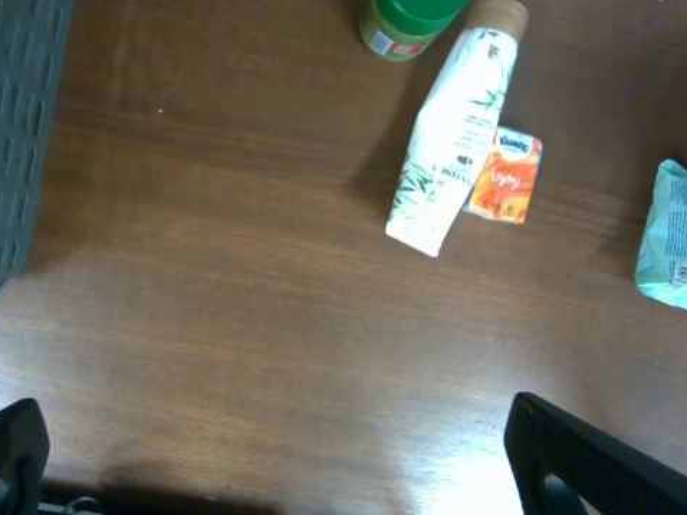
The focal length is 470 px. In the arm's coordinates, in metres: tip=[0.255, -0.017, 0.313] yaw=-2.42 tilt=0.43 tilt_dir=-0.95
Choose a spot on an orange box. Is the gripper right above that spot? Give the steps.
Orange box: pixel (503, 189)
Where the gripper would land: (264, 285)
Gap right in the image ≈ 0.205 m
Gap up in the image ≈ 0.086 m
Image right, in the arm's axes = (cos(yaw), sin(yaw)) = (cos(-2.42), sin(-2.42)) = (-0.751, -0.661)
Image up, in the arm's axes = (-sin(yaw), cos(yaw)) = (0.661, -0.751)
Move = gap right * image right + gap up * image up = 0.205 * (-0.751, -0.661) + 0.086 * (0.661, -0.751) = (-0.097, -0.200) m
Goal = tip + move = (0.255, -0.017) + (-0.097, -0.200) = (0.158, -0.217) m
Distance to move = sqrt((-0.097)^2 + (-0.200)^2) = 0.222 m
Lined up (within 0.02 m)? 0.222 >= 0.02, so no
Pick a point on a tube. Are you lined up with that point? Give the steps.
Tube: pixel (453, 138)
Where the gripper would land: (264, 285)
Gap right in the image ≈ 0.157 m
Gap up in the image ≈ 0.127 m
Image right, in the arm's axes = (cos(yaw), sin(yaw)) = (cos(-2.42), sin(-2.42)) = (-0.751, -0.661)
Image up, in the arm's axes = (-sin(yaw), cos(yaw)) = (0.661, -0.751)
Move = gap right * image right + gap up * image up = 0.157 * (-0.751, -0.661) + 0.127 * (0.661, -0.751) = (-0.034, -0.199) m
Goal = tip + move = (0.255, -0.017) + (-0.034, -0.199) = (0.221, -0.216) m
Distance to move = sqrt((-0.034)^2 + (-0.199)^2) = 0.202 m
Lined up (within 0.02 m)? 0.202 >= 0.02, so no
